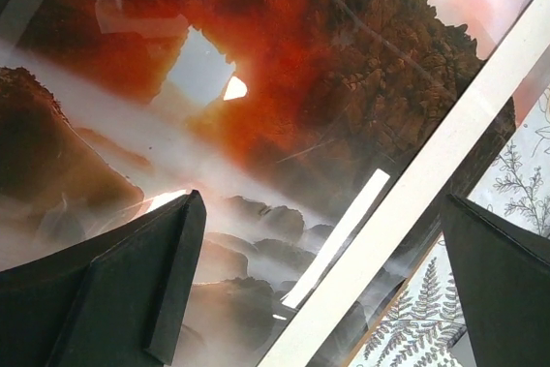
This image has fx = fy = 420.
> What is the fingertip distance to the white strip @ 355,210, in cm? Number only.
5.5
